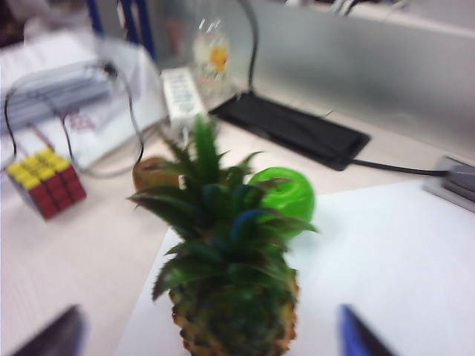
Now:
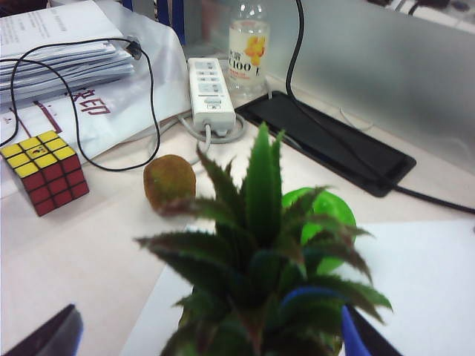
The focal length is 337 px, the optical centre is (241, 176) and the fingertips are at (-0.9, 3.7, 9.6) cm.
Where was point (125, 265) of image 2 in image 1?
[126, 250]
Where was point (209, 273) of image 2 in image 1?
[178, 213]
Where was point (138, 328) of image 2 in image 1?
[142, 298]
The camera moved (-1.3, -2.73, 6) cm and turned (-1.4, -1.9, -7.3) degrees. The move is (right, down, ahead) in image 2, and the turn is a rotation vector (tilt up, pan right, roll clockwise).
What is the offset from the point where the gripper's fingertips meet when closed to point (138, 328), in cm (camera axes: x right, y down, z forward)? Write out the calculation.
In image 1: (142, 298)
Lens distortion: small
With the camera's turn undone = (142, 298) rotated by (1.4, 1.9, 7.3) degrees = (141, 275)
Parallax in y = 275 - 328 = -53 px
Pixels from centre = 275 - 176 = 99 px
Depth = (focal length * move down - pixels from centre * move ahead) / parallax = (337 * (-2.73) - 99 * 6) / (-53) = (-920.01 - 594) / (-53) = -1514.01 / (-53) = 28.6 cm
Right of the camera ≈ -8.7 cm
Down from the camera ≈ 12.7 cm
From the fingertips = (right, down, depth) - fingertips = (-8.7, 12.7, 28.6) - (-0.9, 3.7, 9.6) = (-7.8, 9.0, 19.0) cm
Between the fingers? no
